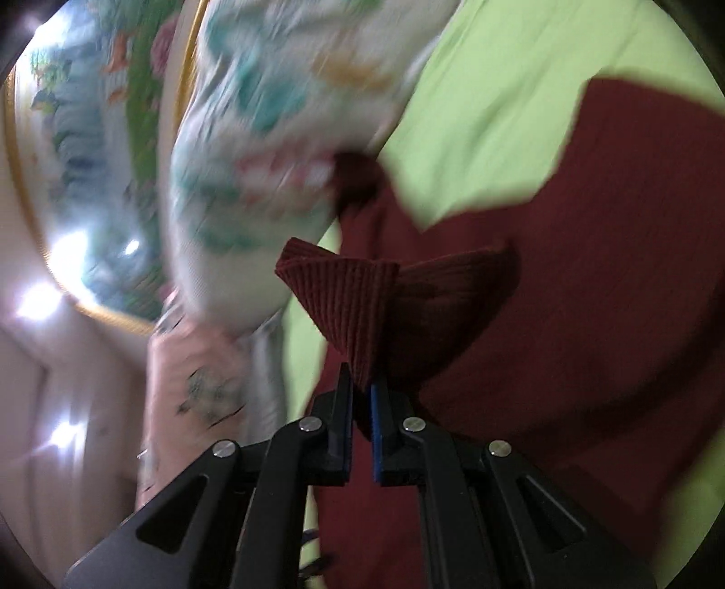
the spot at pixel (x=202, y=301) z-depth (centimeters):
74.2
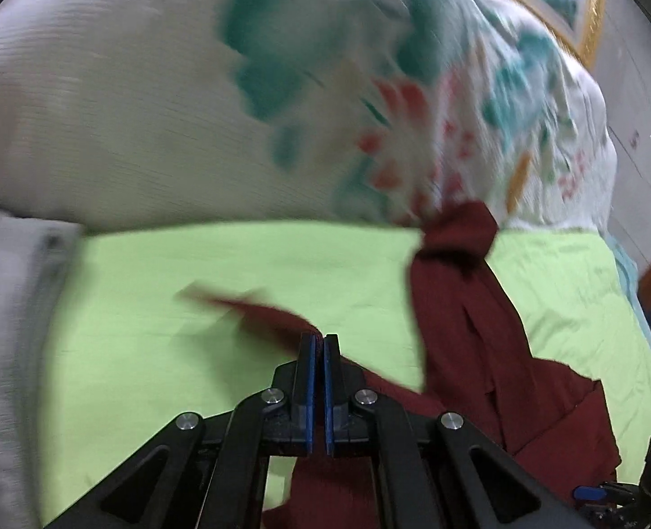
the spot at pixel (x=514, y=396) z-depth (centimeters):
22.2
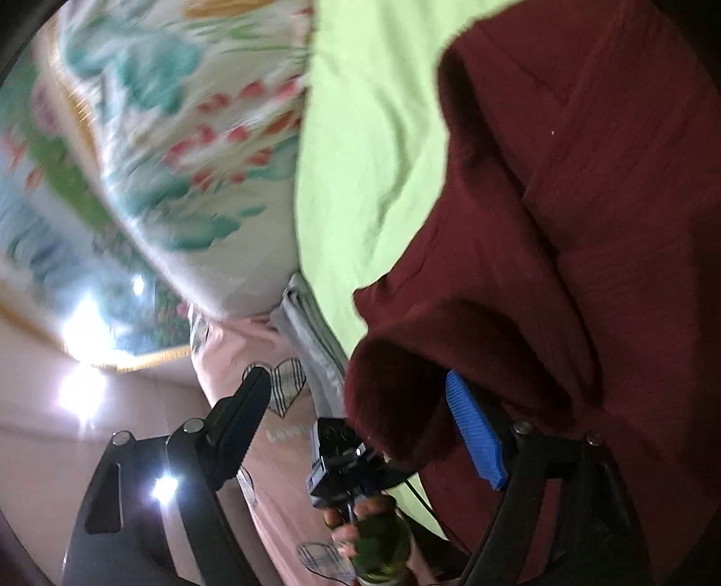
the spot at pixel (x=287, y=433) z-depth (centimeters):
71.9
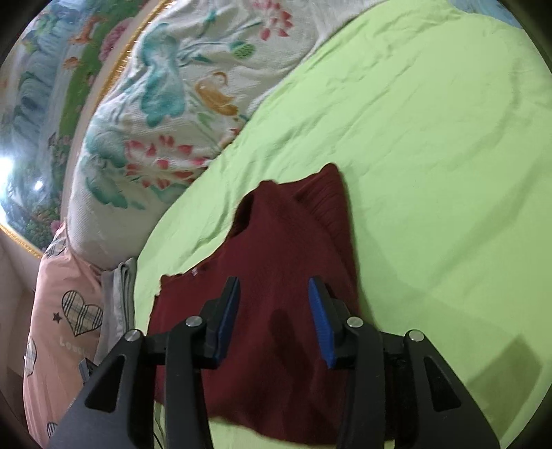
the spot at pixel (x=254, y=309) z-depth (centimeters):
17.0
